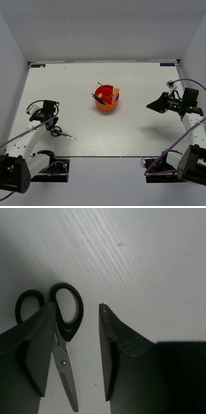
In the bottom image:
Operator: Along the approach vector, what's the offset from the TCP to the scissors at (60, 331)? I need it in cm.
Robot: about 1.6 cm
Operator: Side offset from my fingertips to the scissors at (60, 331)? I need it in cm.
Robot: left: 1.8 cm
